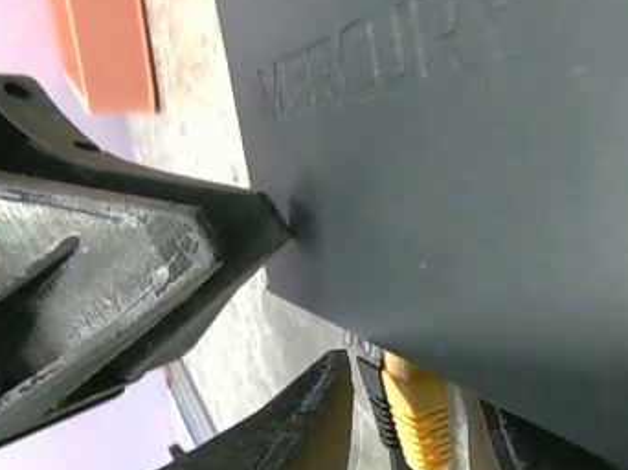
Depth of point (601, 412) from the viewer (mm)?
74
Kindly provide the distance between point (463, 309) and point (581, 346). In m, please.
0.026
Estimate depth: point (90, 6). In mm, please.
431
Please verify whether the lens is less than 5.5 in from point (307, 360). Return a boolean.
False
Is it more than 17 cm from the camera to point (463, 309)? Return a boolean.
False
